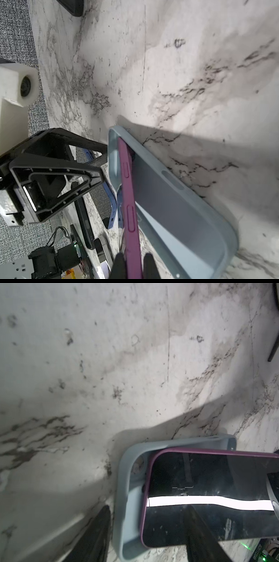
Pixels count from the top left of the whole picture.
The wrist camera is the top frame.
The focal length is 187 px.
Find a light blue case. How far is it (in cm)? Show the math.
Location: (181, 222)
Edge pixels: (120, 126), (221, 273)
Size in pixels = √((221 − 120)² + (273 − 126)²) = 178 px
Real size ≈ 13.7 cm
Distance = focal length × real size ÷ size in pixels = 187 × 13.7 ÷ 178 = 14.4 cm
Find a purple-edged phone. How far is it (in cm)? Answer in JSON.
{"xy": [129, 199], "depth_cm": 11.4}
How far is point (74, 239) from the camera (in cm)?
60.5
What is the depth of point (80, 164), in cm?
18.2
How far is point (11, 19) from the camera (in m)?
0.612
